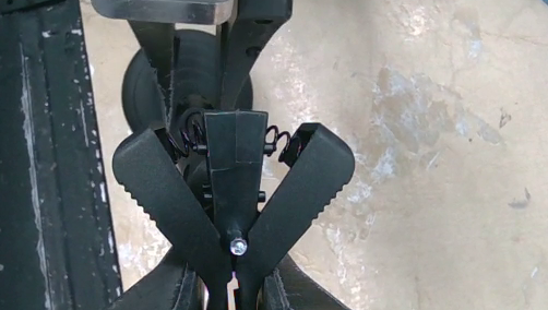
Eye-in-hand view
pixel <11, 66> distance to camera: 45cm
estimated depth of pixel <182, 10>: 14cm
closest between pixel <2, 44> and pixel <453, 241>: pixel <453, 241>
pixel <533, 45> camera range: 44cm
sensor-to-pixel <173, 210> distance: 10cm
